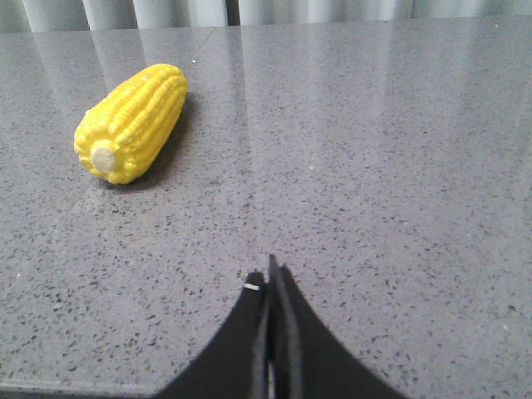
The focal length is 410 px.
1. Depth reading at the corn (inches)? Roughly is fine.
10 inches.
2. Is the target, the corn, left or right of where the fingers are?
Left.
